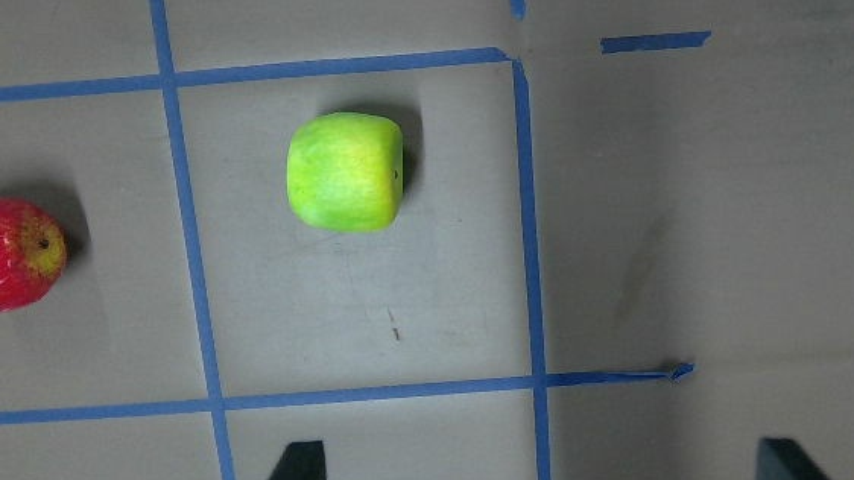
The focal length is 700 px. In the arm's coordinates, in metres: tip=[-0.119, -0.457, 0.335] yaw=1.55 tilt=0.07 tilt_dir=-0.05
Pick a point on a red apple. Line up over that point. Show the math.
Red apple: at (32, 239)
Going straight down, the gripper lands at: (508, 193)
Offset right in the picture ≈ -0.310 m
Offset up in the picture ≈ -0.018 m
Picture right, in the arm's axes = (cos(yaw), sin(yaw)) = (cos(1.55), sin(1.55)) = (0.021, 1.000)
Picture up, in the arm's axes = (-sin(yaw), cos(yaw)) = (-1.000, 0.021)
Move = offset right × picture right + offset up × picture up = -0.310 × (0.021, 1.000) + (-0.018) × (-1.000, 0.021) = (0.011, -0.310) m
New position = tip + move = (-0.119, -0.457) + (0.011, -0.310) = (-0.108, -0.767) m
Distance to move = √(0.011² + (-0.310)²) = 0.310 m
Lined up before the move (within 0.02 m)? 0.310 ≥ 0.02, so no
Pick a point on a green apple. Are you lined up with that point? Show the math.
Green apple: at (345, 154)
Going straight down, the gripper lands at: (508, 193)
Offset right in the picture ≈ -0.098 m
Offset up in the picture ≈ 0.037 m
Picture right, in the arm's axes = (cos(yaw), sin(yaw)) = (cos(1.55), sin(1.55)) = (0.021, 1.000)
Picture up, in the arm's axes = (-sin(yaw), cos(yaw)) = (-1.000, 0.021)
Move = offset right × picture right + offset up × picture up = -0.098 × (0.021, 1.000) + 0.037 × (-1.000, 0.021) = (-0.039, -0.097) m
New position = tip + move = (-0.119, -0.457) + (-0.039, -0.097) = (-0.158, -0.554) m
Distance to move = √((-0.039)² + (-0.097)²) = 0.105 m
Lined up (within 0.02 m)? 0.105 ≥ 0.02, so no
